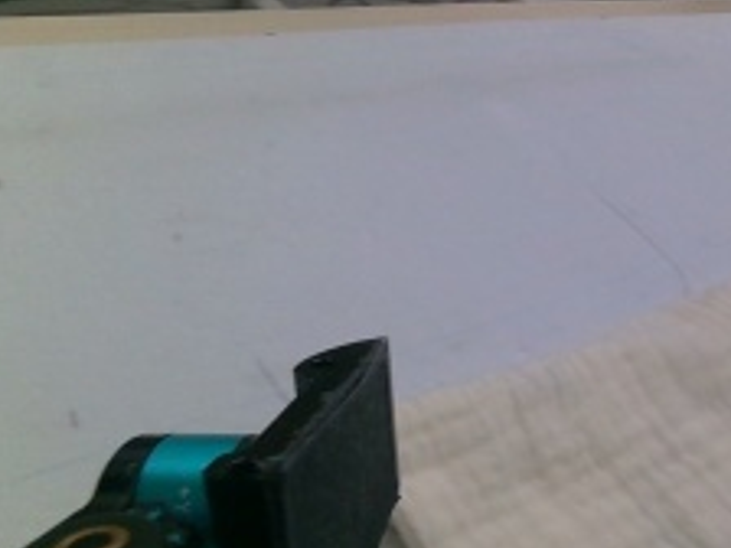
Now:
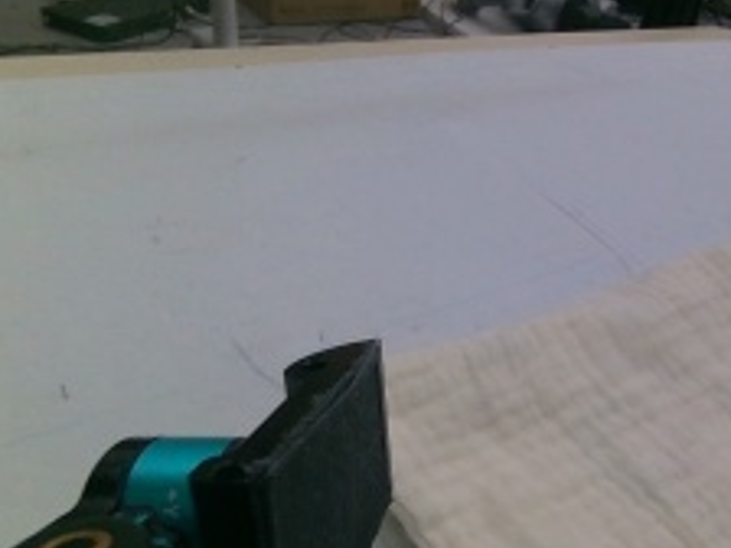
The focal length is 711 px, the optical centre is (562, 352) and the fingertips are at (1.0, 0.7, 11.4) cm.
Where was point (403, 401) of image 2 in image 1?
[443, 448]
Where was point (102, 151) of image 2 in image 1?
[122, 130]
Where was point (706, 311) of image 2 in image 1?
out of view
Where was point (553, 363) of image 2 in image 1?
[608, 402]
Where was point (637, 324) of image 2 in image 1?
[701, 356]
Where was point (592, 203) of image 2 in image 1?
[647, 203]
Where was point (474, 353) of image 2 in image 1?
[522, 390]
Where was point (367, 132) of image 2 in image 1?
[405, 112]
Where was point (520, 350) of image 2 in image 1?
[572, 386]
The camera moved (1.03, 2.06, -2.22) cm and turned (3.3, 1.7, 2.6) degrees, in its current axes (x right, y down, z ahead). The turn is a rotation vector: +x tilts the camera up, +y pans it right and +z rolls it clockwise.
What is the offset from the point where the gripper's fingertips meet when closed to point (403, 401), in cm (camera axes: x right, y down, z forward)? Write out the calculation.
Match in image 1: (443, 448)
Lens distortion: small
With the camera's turn undone = (443, 448) rotated by (-3.3, -1.7, -2.6) degrees = (425, 497)
Disparity in y = 497 - 401 = 96 px
Pixels from centre = 497 - 352 = 145 px
Depth = (focal length * move down - pixels from centre * move ahead) / disparity = (711 * 2.06 - 145 * (-2.22)) / 96 = (1464.66 - (-321.9)) / 96 = 1786.56 / 96 = 18.6 cm
Right of the camera = (x - centre x) * depth / focal length = (403 - 562) * 18.6 / 711 = -4.2 cm
Down from the camera = (y - centre y) * depth / focal length = (401 - 352) * 18.6 / 711 = 1.3 cm
Offset = (right, down, depth) - fingertips = (-4.2, 1.3, 18.6) - (1.0, 0.7, 11.4) = (-5.2, 0.6, 7.2) cm
Would closing now pinch that exact spot? no
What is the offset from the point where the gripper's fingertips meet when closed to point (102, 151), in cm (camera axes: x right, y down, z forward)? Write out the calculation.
Match in image 1: (122, 130)
Lens distortion: small
With the camera's turn undone = (122, 130) rotated by (-3.3, -1.7, -2.6) degrees = (91, 191)
Disparity in y = 191 - 151 = 40 px
Pixels from centre = 191 - 352 = -161 px
Depth = (focal length * move down - pixels from centre * move ahead) / disparity = (711 * 2.06 - (-161) * (-2.22)) / 40 = (1464.66 - 357.42) / 40 = 1107.24 / 40 = 27.7 cm
Right of the camera ≈ -18.1 cm
Down from the camera ≈ -8.0 cm
Offset = (right, down, depth) - fingertips = (-18.1, -8.0, 27.7) - (1.0, 0.7, 11.4) = (-19.1, -8.7, 16.3) cm
Would closing now pinch that exact spot? no
